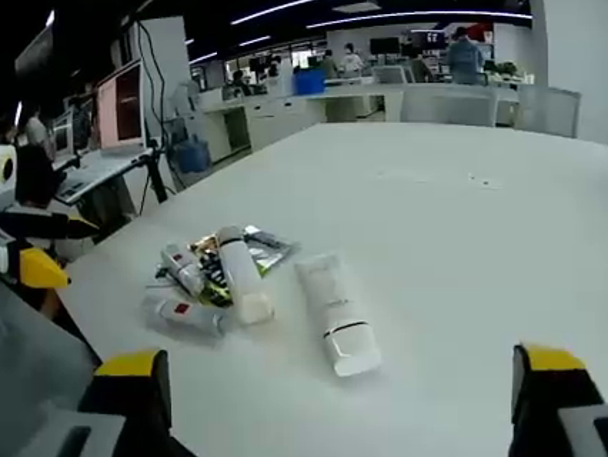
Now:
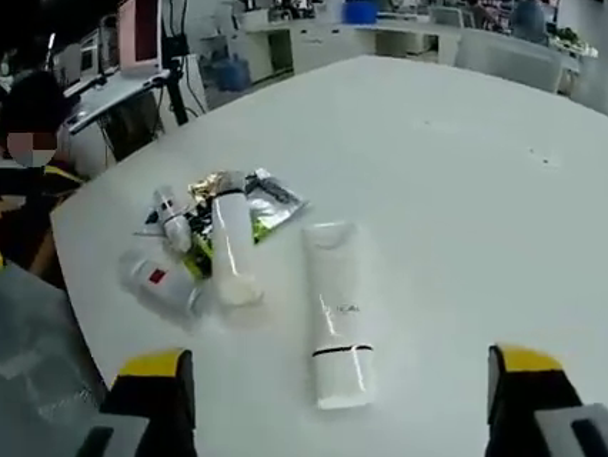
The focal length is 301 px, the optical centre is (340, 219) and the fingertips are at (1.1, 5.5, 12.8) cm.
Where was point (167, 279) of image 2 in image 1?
[192, 309]
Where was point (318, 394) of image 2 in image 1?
[336, 363]
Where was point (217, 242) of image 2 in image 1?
[230, 276]
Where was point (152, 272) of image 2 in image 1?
[176, 306]
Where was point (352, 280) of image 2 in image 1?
[344, 289]
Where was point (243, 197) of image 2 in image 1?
[243, 244]
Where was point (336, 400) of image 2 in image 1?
[350, 367]
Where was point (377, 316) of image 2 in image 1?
[373, 318]
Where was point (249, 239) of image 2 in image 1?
[256, 272]
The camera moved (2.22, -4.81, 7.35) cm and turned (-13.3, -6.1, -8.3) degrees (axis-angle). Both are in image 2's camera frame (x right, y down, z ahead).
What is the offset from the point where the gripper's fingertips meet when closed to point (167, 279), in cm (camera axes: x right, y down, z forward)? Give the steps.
Same point in image 1: (192, 309)
Lens distortion: large, but it mostly cancels out here
With the camera's turn undone = (192, 309) rotated by (13.3, 6.1, 8.3) degrees = (228, 216)
Parallax in y = 216 - 279 = -63 px
Pixels from centre = 216 - 219 = -3 px
Depth = (focal length × move down - pixels from centre × move ahead) / parallax = (301 × (-4.81) - (-3) × 7.35) / (-63) = (-1447.81 - (-22.05)) / (-63) = -1425.76 / (-63) = 22.6 cm
Right of the camera ≈ -14.9 cm
Down from the camera ≈ 5.2 cm
From the fingertips = (right, down, depth) - fingertips = (-14.9, 5.2, 22.6) - (1.1, 5.5, 12.8) = (-16.0, -0.3, 9.8) cm
If I closed now, would that point be between the fingertips? no
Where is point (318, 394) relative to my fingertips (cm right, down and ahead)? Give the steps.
Same point in image 1: (336, 363)
Lens distortion: too large to triangulate
Depth ≈ 16.4 cm
Right of the camera ≈ -1.3 cm
Down from the camera ≈ 10.9 cm
From the fingertips = (right, down, depth) - fingertips = (-1.3, 10.9, 16.4) - (1.1, 5.5, 12.8) = (-2.4, 5.4, 3.6) cm
If I closed now, would that point be between the fingertips? no
